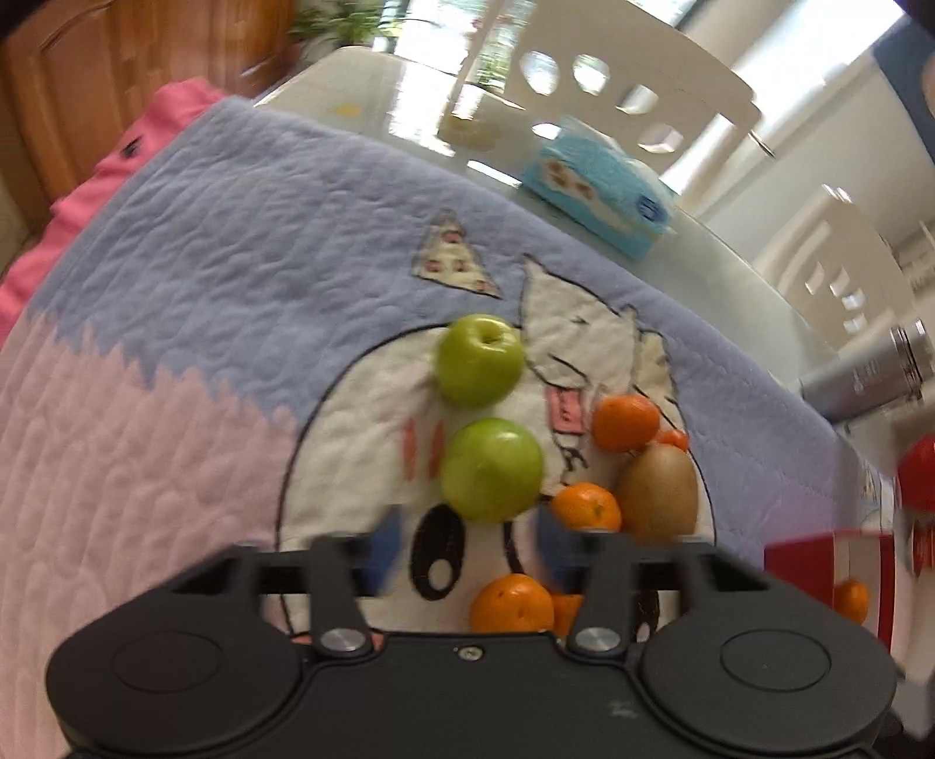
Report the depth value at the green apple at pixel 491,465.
about 18.1 centimetres

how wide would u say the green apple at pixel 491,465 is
about 4.4 centimetres

